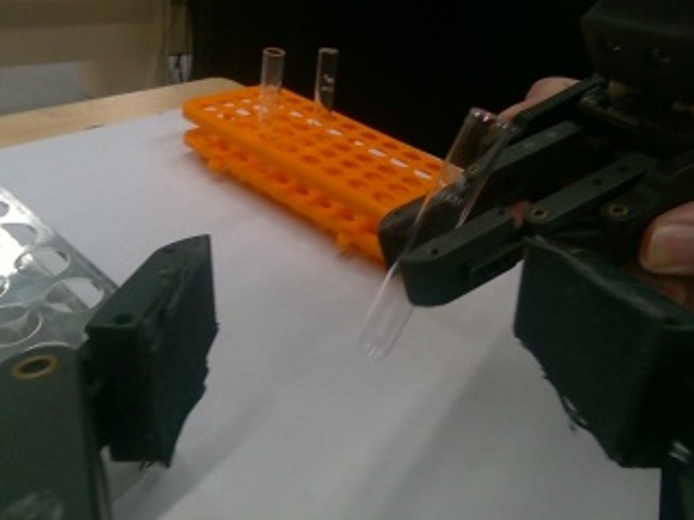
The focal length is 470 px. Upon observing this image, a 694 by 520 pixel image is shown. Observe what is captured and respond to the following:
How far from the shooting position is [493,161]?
14.9 centimetres

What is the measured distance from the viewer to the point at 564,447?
26.1cm

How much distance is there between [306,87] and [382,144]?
103.6 cm

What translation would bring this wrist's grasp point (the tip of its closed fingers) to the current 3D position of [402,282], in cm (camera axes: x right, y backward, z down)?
(1.5, -4.7, 0.1)

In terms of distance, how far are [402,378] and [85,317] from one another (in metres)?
0.17

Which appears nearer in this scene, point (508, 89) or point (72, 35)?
point (508, 89)

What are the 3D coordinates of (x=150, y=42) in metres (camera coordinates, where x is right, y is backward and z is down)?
(-0.712, -1.647, -0.791)

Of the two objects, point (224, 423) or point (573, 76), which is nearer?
point (224, 423)

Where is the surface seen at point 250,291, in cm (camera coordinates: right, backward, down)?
(-6.2, -29.9, 2.0)

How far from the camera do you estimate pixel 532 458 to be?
0.820ft

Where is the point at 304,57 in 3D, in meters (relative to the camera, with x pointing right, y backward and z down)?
(-0.123, -1.336, -0.581)

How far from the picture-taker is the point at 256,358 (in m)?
0.26

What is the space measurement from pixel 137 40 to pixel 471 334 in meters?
1.74

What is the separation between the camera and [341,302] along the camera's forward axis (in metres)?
0.31

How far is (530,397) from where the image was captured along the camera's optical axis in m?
0.28

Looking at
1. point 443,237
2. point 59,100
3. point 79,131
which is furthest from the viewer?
point 59,100

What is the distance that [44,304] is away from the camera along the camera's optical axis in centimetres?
16.0

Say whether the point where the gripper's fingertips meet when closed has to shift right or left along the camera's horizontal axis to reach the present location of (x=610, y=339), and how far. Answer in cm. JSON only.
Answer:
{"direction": "right", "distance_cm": 3.9}

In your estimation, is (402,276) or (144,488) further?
(144,488)

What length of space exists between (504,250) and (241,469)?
0.479ft

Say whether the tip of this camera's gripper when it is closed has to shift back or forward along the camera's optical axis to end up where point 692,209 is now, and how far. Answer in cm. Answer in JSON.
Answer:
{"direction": "forward", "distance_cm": 3.6}

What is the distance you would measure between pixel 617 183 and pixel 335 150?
25.8 centimetres

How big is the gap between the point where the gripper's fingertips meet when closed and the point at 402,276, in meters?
0.05

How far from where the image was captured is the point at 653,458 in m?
0.07

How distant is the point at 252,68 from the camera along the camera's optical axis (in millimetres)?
1442

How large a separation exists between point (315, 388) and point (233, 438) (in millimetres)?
52

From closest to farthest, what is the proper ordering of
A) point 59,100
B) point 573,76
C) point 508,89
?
point 573,76
point 508,89
point 59,100
